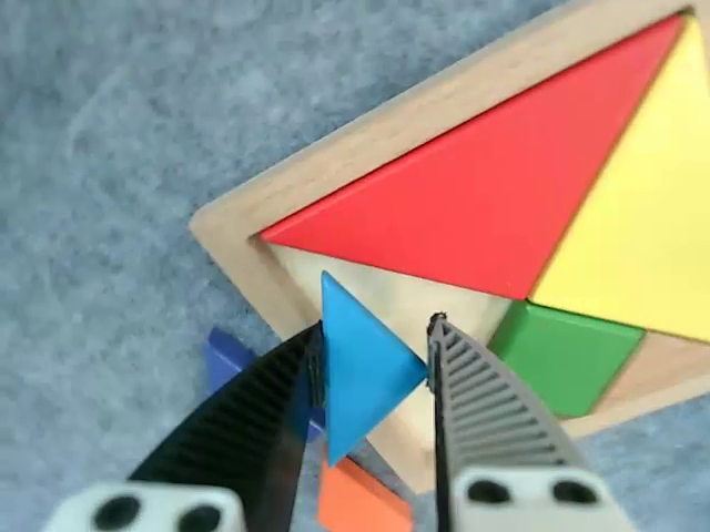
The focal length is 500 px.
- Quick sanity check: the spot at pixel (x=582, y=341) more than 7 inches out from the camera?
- No
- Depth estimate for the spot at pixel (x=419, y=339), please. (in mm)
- About 144 millimetres
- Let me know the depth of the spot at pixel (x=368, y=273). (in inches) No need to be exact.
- About 5 inches
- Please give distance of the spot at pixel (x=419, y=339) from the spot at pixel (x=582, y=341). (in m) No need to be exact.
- About 0.04 metres
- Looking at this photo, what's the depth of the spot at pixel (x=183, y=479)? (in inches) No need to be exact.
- About 3 inches
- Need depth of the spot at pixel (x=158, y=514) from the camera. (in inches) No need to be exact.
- About 3 inches
